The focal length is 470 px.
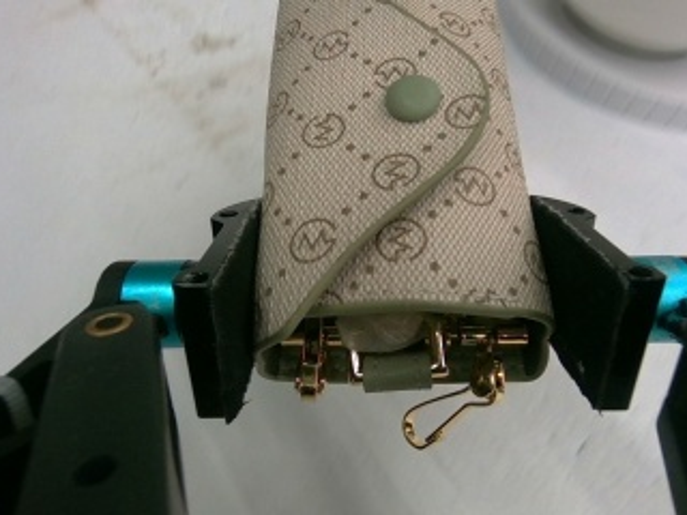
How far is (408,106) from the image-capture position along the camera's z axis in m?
0.096

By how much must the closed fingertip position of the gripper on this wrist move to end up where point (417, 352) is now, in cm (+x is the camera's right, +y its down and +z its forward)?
(0.2, 1.2, -2.0)

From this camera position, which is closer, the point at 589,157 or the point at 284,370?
the point at 284,370

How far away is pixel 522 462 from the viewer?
5.39 inches

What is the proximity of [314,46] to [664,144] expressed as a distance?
0.183 meters

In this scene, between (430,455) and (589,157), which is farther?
(589,157)

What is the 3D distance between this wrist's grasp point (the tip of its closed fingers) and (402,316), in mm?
23

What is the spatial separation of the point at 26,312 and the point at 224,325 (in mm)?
112

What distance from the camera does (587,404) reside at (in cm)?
14.6

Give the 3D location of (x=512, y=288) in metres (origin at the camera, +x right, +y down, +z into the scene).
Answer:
(0.032, 0.006, 0.086)

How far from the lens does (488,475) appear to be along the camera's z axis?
0.135 meters

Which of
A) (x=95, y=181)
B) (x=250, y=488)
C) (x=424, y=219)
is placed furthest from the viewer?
(x=95, y=181)

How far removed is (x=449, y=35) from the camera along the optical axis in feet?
0.372

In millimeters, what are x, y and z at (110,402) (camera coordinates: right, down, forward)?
(-28, 17, 57)

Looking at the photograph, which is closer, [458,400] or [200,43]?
[458,400]

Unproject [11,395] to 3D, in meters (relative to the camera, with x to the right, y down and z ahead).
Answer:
(-0.046, 0.019, 0.066)

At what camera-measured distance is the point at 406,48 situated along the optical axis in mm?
107

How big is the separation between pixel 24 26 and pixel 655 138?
1.012ft

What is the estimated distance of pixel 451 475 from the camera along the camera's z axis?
0.442 feet

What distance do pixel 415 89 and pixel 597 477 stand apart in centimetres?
12.4

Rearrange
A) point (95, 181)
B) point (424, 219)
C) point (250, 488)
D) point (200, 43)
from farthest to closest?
point (200, 43) > point (95, 181) > point (250, 488) > point (424, 219)

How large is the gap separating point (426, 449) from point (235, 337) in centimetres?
8.1

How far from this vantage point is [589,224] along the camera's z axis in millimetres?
92

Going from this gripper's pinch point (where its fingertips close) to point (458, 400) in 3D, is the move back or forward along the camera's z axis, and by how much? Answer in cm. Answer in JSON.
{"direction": "forward", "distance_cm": 3.4}

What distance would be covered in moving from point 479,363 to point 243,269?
0.163 feet

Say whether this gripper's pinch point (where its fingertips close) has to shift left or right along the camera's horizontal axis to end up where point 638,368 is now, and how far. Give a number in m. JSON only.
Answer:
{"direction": "right", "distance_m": 0.038}

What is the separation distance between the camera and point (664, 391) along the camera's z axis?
0.149m
